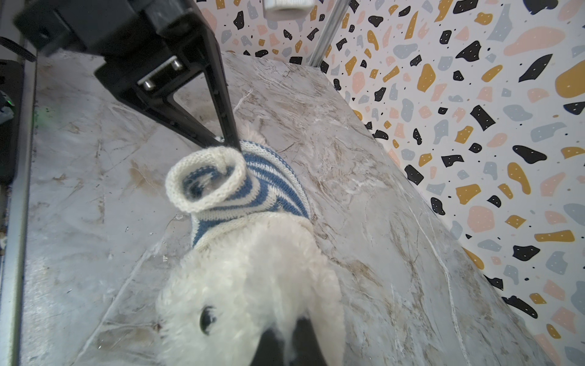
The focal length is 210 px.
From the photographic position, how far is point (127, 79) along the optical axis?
0.117 m

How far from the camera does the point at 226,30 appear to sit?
0.594m

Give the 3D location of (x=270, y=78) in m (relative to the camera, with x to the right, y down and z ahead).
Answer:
(-0.049, -0.270, 0.583)

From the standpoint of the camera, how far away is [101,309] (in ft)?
0.654

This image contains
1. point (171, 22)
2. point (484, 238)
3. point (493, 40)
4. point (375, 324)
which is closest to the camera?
point (171, 22)

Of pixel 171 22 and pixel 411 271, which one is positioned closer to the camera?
pixel 171 22

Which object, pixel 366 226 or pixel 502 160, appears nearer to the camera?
pixel 366 226

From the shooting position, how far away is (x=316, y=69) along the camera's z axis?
757 millimetres

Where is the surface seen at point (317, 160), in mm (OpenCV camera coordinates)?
(65, -42, 462)

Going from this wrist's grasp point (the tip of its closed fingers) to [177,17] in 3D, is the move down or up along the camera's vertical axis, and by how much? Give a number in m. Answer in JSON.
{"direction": "up", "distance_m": 0.120}

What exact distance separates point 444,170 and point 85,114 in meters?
0.753

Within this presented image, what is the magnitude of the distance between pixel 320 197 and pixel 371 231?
0.395 feet

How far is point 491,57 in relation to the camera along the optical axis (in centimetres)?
44.7

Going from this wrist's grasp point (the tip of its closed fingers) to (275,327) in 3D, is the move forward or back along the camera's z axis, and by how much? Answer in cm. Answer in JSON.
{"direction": "back", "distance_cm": 2.5}

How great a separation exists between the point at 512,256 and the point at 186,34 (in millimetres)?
703

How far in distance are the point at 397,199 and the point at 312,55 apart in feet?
1.937

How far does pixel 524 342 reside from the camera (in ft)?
1.335

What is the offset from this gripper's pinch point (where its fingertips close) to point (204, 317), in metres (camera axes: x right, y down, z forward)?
(-0.039, 0.011, 0.006)

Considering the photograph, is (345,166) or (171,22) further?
(345,166)

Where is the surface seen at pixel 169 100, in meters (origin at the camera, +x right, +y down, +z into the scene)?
(-0.087, -0.055, 0.152)

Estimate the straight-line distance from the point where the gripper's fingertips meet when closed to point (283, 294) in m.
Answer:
0.016

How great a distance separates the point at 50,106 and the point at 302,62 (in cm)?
71.9

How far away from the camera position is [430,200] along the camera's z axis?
1.896ft

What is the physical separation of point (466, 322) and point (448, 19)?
0.616 metres

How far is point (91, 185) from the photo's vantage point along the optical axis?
0.255 metres

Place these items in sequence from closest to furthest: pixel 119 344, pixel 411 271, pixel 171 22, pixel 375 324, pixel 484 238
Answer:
pixel 171 22, pixel 119 344, pixel 375 324, pixel 411 271, pixel 484 238

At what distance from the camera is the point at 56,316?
18.6cm
